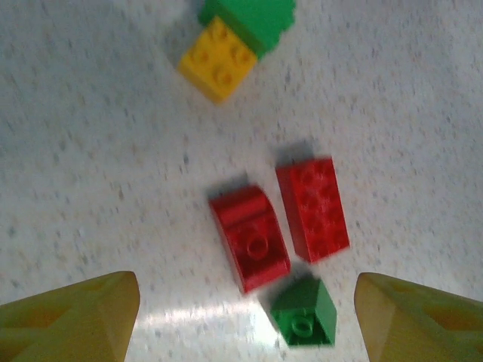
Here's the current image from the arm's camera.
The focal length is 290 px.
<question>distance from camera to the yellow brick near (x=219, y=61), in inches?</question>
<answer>about 6.2 in</answer>
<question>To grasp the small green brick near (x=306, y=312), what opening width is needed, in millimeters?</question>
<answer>about 46 mm</answer>
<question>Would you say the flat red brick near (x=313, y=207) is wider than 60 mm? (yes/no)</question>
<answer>no</answer>
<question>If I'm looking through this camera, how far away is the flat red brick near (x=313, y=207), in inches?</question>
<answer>about 7.1 in</answer>
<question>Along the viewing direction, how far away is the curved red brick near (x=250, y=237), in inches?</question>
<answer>about 6.6 in</answer>
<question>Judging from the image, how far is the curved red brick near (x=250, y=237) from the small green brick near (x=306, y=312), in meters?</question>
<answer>about 0.065 m</answer>
